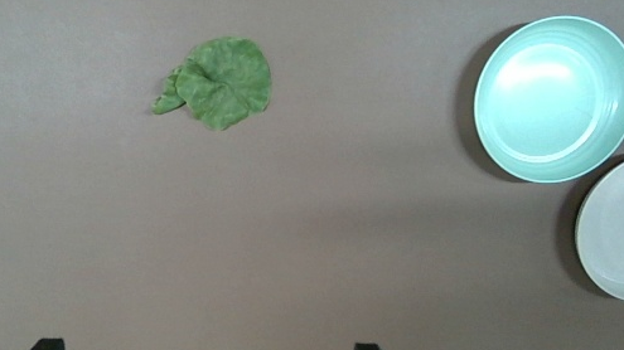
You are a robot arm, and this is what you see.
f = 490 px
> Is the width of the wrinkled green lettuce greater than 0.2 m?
nope
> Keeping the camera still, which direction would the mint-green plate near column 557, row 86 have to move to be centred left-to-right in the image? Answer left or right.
left
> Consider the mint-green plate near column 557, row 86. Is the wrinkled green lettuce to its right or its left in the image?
left
